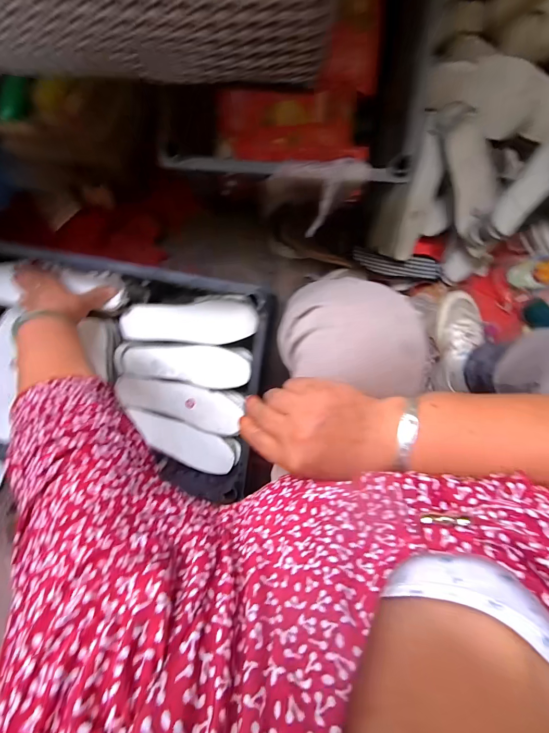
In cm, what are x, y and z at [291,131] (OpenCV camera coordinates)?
(3.1, -42.5, 57.5)

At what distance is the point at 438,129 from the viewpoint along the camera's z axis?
53.3cm

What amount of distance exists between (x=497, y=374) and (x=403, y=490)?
39.2 cm

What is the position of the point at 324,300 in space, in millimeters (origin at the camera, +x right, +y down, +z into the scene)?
(45, -59, 286)

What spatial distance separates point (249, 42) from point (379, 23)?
1.129 feet

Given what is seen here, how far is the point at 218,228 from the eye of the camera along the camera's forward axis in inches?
27.92

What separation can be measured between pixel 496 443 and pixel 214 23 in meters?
0.44

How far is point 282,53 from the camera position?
33.8 cm

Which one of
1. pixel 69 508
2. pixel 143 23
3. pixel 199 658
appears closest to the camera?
pixel 199 658

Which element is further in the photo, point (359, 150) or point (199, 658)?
point (359, 150)

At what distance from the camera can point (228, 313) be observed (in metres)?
0.52

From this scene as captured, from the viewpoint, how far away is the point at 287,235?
65.2cm

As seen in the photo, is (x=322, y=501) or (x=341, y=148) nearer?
(x=322, y=501)

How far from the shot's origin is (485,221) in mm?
567

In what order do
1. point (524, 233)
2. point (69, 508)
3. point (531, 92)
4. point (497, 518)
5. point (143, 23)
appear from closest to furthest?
point (497, 518) → point (69, 508) → point (143, 23) → point (531, 92) → point (524, 233)

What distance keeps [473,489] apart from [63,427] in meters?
0.33

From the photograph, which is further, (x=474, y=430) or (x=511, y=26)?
(x=511, y=26)

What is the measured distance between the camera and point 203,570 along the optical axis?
199mm

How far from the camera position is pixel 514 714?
0.451 ft

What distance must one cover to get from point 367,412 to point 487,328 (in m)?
0.63

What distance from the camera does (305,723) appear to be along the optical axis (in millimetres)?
133

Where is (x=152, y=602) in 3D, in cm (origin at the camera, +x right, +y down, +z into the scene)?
(-6.4, 12.5, 16.8)

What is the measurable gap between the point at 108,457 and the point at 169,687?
16.4 centimetres
